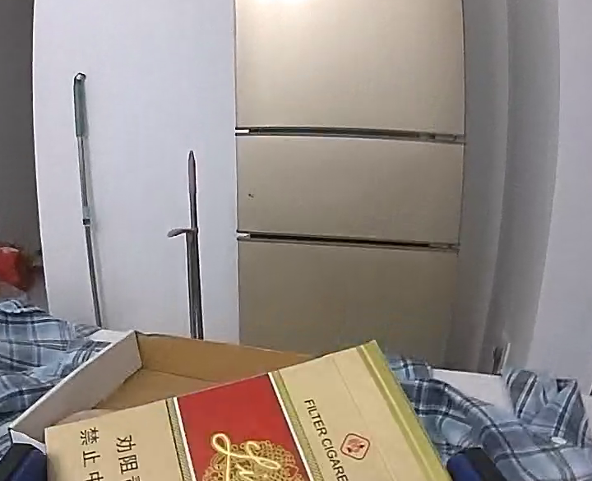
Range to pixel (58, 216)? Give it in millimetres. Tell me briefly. The estimated depth of pixel (58, 216) from the camera is 1823 millimetres.
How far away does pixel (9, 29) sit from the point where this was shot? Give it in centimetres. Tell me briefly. Pixel (9, 29) has a depth from the camera of 306.2 centimetres.
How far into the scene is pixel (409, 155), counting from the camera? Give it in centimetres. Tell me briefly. The estimated depth of pixel (409, 155) from the camera is 111.6 centimetres.
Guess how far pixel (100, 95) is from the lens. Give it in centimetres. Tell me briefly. From where the picture was taken, pixel (100, 95) is about 170.6 centimetres away.
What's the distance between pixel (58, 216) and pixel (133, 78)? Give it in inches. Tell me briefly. The distance separating pixel (58, 216) and pixel (133, 78) is roughly 24.2 inches.
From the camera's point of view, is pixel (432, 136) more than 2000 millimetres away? no
